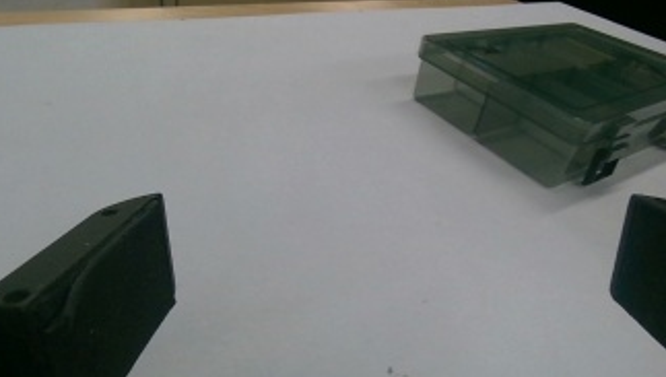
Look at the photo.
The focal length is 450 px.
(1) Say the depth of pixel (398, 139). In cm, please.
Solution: 28.8 cm
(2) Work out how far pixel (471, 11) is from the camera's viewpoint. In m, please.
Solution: 0.587 m
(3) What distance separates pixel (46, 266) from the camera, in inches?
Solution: 2.5 in
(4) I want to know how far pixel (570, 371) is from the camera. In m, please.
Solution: 0.163 m
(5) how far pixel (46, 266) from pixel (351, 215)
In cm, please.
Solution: 16.5 cm
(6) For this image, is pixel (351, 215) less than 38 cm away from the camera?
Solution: yes
